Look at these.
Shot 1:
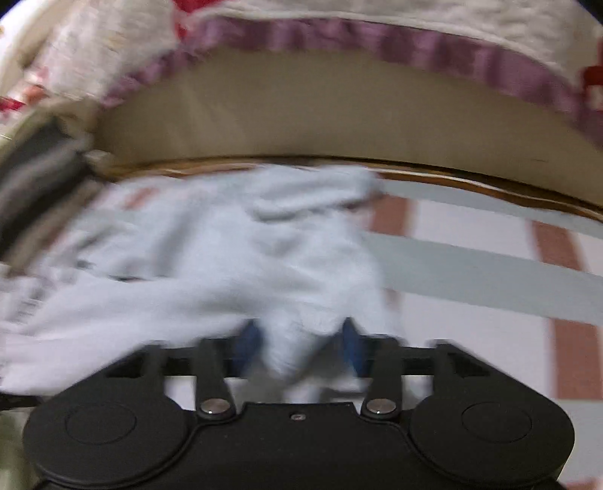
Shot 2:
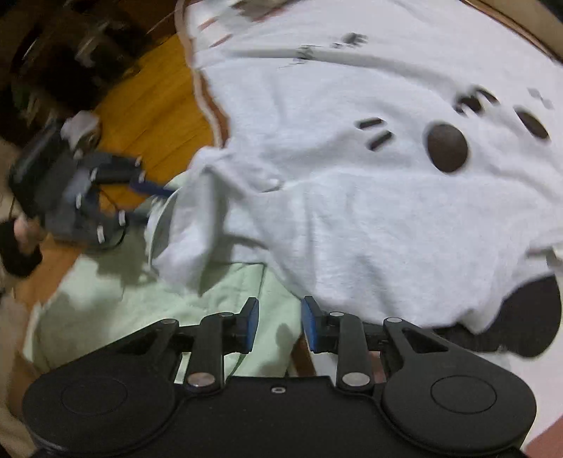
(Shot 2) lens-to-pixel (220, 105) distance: 14.2 inches
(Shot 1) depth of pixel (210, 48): 12.2 inches
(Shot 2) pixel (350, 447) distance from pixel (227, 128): 14.8 inches
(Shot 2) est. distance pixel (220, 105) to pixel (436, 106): 12.0 inches
